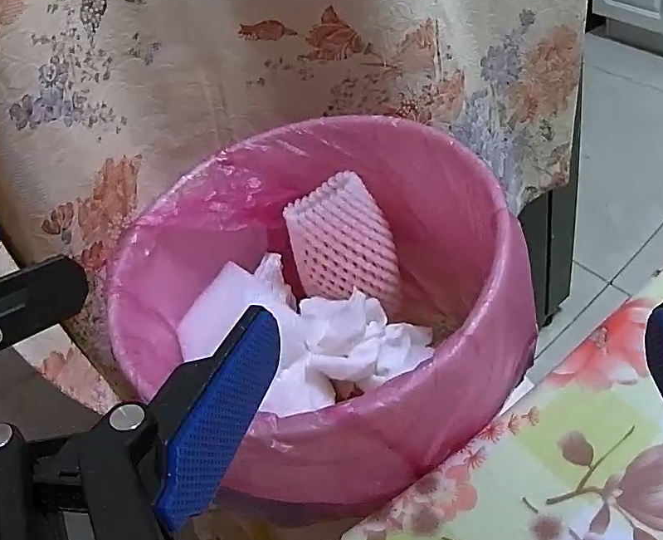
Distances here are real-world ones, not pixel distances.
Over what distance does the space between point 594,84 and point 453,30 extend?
137.2cm

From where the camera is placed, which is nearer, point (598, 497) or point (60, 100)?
point (598, 497)

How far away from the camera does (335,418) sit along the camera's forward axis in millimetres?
198

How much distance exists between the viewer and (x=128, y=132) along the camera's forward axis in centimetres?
33.3

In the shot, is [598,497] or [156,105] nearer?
[598,497]

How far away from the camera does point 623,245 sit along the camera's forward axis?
1.019m

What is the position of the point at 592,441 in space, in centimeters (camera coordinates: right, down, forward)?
(12.7, 9.4, 23.0)

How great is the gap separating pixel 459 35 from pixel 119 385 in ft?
1.334

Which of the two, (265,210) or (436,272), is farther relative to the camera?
(436,272)

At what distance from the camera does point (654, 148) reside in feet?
3.881

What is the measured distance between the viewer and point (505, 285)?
0.224 meters

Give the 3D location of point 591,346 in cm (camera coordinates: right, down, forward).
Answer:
(14.4, 4.9, 26.4)

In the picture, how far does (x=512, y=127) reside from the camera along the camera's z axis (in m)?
0.521

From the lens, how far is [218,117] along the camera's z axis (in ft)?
1.216

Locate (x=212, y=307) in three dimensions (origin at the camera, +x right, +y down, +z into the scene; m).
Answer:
(-0.081, 0.027, 0.341)

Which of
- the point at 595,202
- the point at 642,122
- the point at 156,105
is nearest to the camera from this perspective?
the point at 156,105

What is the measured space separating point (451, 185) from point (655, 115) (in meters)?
1.362

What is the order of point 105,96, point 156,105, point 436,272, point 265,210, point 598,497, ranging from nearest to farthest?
1. point 598,497
2. point 105,96
3. point 156,105
4. point 265,210
5. point 436,272

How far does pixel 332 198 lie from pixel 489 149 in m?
0.239

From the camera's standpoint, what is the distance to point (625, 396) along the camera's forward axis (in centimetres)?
23.8

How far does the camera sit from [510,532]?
0.708ft

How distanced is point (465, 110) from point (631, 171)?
3.211 ft

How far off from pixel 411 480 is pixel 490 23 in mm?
404
